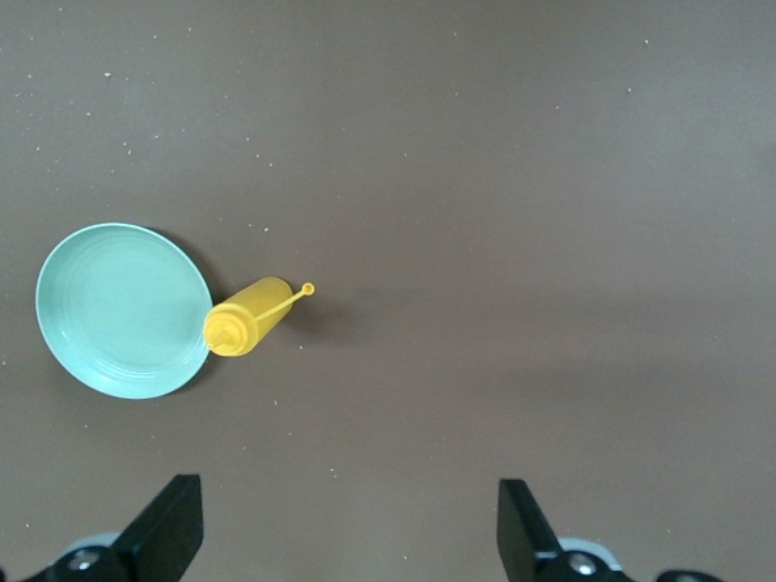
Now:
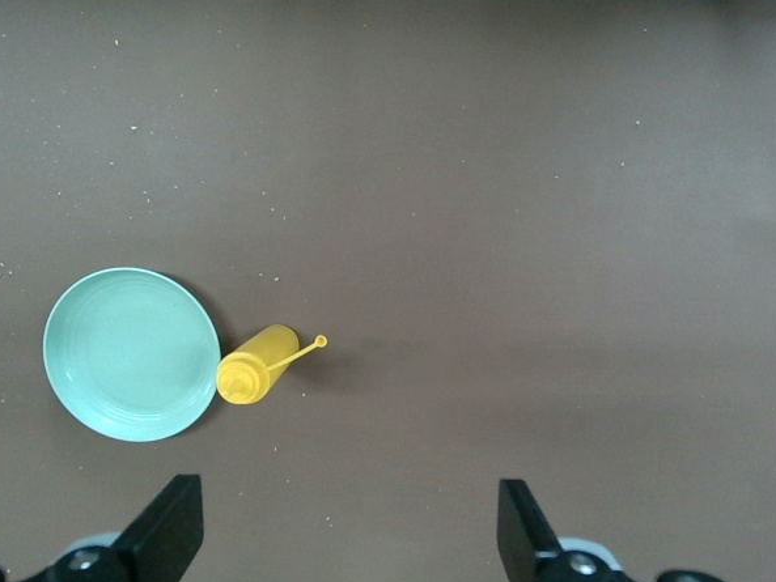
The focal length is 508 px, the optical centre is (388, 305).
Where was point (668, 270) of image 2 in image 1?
[679, 204]
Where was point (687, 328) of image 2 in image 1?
[699, 266]
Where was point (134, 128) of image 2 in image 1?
[108, 75]
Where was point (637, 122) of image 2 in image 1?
[646, 41]
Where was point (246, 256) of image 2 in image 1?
[234, 207]
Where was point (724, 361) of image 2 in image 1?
[738, 299]
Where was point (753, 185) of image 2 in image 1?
[775, 106]
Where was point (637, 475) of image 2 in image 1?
[646, 419]
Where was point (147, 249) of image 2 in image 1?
[132, 203]
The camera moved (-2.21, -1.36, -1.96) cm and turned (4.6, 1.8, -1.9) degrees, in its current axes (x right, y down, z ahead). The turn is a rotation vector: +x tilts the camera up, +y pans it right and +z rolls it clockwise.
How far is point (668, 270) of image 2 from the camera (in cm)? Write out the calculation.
Match in image 1: (679, 204)
Lens distortion: small
Corrected for the turn = (679, 204) rotated by (-4.6, -1.8, 1.9) degrees = (657, 256)
Disparity in y = 256 − 270 = -14 px
Pixels from centre = 256 − 305 = -49 px
Depth = (focal length × move down − pixels from centre × move ahead) ÷ disparity = (508 × (-1.36) − (-49) × (-1.96)) ÷ (-14) = (-690.88 − 96.04) ÷ (-14) = -786.92 ÷ (-14) = 56.2 cm
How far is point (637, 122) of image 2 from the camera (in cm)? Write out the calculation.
Match in image 1: (646, 41)
Lens distortion: small
Corrected for the turn = (646, 41) rotated by (-4.6, -1.8, 1.9) degrees = (625, 102)
Disparity in y = 102 − 122 = -20 px
Pixels from centre = 102 − 305 = -203 px
Depth = (focal length × move down − pixels from centre × move ahead) ÷ disparity = (508 × (-1.36) − (-203) × (-1.96)) ÷ (-20) = (-690.88 − 397.88) ÷ (-20) = -1088.76 ÷ (-20) = 54.4 cm
